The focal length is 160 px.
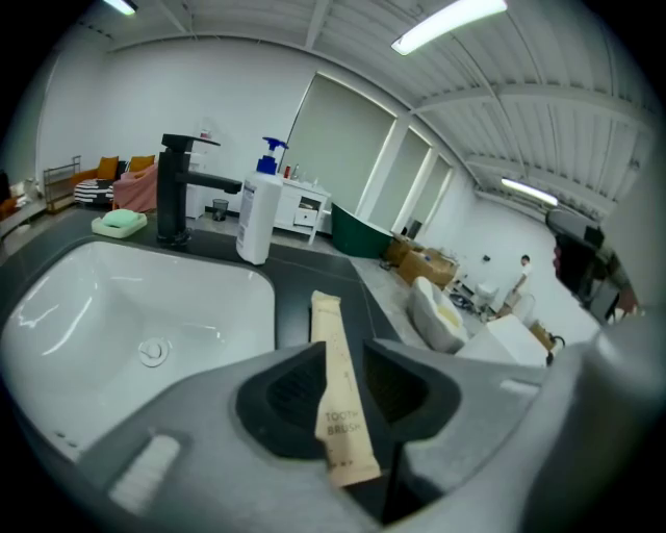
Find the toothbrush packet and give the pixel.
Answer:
(339, 417)

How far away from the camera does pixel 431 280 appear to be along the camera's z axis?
7.034 feet

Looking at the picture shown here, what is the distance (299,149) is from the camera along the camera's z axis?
1.990 metres

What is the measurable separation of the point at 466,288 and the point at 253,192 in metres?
4.858

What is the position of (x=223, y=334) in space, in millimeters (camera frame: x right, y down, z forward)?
(-137, 83, 153)

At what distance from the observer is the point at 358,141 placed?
2.159 m

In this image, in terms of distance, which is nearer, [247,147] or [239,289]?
[239,289]

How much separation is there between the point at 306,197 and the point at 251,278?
6.590 feet

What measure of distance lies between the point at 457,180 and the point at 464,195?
1.836 ft

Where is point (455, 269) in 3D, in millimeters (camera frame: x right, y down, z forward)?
(1941, 68, 2279)

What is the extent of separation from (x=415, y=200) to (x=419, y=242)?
1092mm

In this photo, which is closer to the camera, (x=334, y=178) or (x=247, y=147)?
(x=247, y=147)

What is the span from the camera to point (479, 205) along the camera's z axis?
3.326m

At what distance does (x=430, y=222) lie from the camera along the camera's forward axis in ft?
10.888

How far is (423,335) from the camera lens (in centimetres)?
137.2

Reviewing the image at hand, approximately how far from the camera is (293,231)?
7.898 feet

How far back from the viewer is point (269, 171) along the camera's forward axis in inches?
8.09
